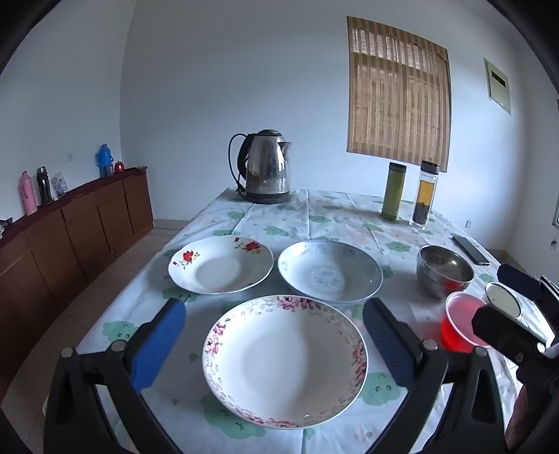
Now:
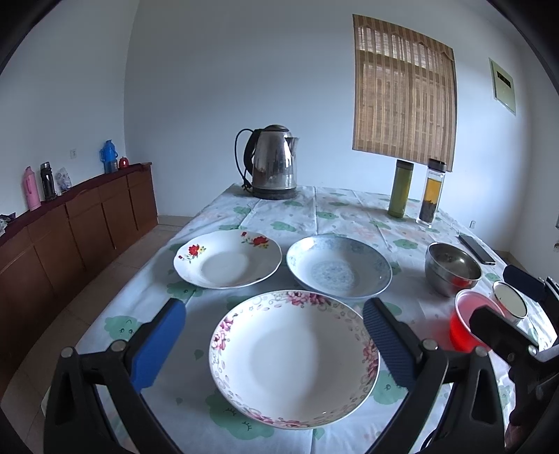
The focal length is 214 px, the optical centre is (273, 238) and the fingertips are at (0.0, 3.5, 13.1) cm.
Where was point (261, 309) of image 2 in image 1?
[253, 313]
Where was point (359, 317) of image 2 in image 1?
[348, 321]
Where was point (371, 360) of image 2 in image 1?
[360, 363]
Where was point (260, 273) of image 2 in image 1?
[253, 278]
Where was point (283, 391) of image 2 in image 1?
[274, 393]
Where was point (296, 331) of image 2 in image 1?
[286, 335]
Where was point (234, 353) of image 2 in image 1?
[227, 356]
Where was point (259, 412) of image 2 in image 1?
[250, 413]
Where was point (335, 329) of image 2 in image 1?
[325, 333]
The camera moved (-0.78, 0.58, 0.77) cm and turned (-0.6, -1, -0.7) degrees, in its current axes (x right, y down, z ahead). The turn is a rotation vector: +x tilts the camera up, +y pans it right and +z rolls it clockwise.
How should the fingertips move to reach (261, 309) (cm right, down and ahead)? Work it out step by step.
Same point in image 1: (253, 313)
Lens distortion: small
Without the rotation = (253, 313) rotated by (0.6, 1, 0.7) degrees = (256, 310)
Shift in x = 256 − 261 = -5 px, too small to triangulate
Depth by eye ≈ 25.5 cm
Right of the camera ≈ -1.4 cm
Down from the camera ≈ 8.7 cm
Offset = (right, down, depth) − fingertips = (-1.4, 8.7, 25.5) − (0.0, 3.5, 13.1) = (-1.4, 5.2, 12.4) cm
Between the fingers? no
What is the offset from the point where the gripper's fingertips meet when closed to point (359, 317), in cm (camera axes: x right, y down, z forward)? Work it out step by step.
Same point in image 1: (348, 321)
Lens distortion: too large to triangulate
Depth by eye ≈ 22.3 cm
Right of the camera ≈ 10.0 cm
Down from the camera ≈ 9.2 cm
Offset = (right, down, depth) − fingertips = (10.0, 9.2, 22.3) − (0.0, 3.5, 13.1) = (10.0, 5.7, 9.2) cm
Between the fingers? no
